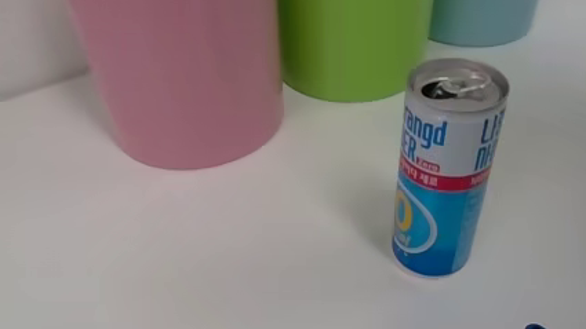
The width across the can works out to 5 cm.
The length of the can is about 13 cm.
